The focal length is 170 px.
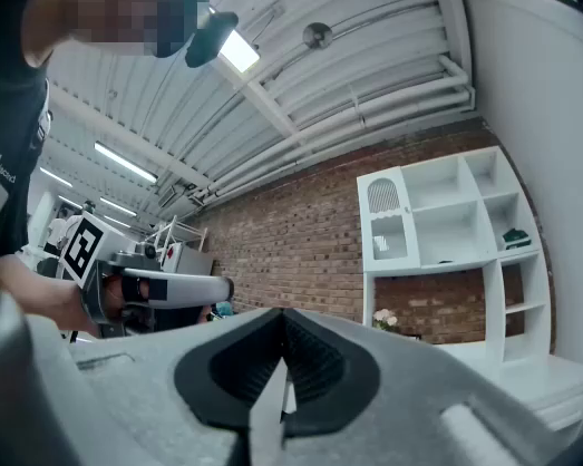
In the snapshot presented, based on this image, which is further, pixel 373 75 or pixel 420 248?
pixel 373 75

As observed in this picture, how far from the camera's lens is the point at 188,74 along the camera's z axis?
4.054 ft

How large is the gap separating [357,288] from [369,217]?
1.868 ft

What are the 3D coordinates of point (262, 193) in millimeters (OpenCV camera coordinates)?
(-427, -583, 2413)

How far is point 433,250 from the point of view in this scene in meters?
0.954

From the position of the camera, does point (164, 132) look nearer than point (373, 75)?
No

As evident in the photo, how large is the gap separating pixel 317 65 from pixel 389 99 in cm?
77.8

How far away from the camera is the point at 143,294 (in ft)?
0.395

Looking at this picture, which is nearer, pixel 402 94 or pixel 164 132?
pixel 402 94

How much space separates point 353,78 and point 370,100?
1.344ft

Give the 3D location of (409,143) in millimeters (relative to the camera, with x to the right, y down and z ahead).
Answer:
(1182, -865, 1352)

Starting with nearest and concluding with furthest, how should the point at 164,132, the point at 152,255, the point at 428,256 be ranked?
the point at 152,255 → the point at 428,256 → the point at 164,132

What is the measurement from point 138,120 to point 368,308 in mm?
3670

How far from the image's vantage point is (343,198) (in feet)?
5.239

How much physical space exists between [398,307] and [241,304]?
1.619 meters

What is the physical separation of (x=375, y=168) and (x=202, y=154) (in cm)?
261.8

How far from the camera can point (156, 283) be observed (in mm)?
124

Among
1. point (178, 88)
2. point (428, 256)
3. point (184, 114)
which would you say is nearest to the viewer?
point (428, 256)

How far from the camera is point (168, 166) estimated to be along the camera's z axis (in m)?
2.511

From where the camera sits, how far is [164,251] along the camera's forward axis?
2.259m

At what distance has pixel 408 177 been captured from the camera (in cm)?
107.0

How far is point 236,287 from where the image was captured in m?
2.033

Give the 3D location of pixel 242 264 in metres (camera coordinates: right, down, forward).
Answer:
(-0.633, 0.418, 2.125)
